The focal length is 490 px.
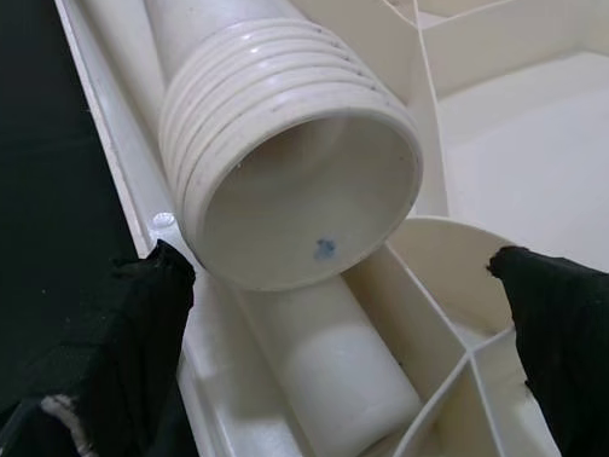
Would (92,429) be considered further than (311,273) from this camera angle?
No

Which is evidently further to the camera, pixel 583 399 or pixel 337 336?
pixel 337 336

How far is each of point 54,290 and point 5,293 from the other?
0.02 m

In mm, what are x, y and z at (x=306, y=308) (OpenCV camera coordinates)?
(0, 19, 117)

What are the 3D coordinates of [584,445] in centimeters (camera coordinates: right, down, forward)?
(4.1, 3.2, 7.2)

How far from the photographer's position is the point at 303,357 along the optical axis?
113 mm

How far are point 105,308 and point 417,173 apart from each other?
6.2cm

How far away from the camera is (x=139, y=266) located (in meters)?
0.09

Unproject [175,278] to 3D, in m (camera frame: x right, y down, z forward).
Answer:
(-0.023, 0.009, 0.091)

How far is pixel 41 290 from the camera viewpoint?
0.16 metres

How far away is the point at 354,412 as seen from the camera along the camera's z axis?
0.11m

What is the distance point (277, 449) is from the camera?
0.387 feet

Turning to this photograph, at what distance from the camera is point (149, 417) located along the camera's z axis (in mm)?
79

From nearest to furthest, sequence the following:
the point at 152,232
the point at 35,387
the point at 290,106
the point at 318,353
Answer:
the point at 35,387, the point at 290,106, the point at 318,353, the point at 152,232

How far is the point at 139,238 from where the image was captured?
6.09 inches

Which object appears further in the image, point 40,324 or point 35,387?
point 40,324

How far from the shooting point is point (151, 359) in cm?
7.9

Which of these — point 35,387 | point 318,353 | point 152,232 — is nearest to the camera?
point 35,387

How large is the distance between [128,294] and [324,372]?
0.05m

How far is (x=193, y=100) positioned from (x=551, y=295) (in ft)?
0.23

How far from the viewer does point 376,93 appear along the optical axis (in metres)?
0.09
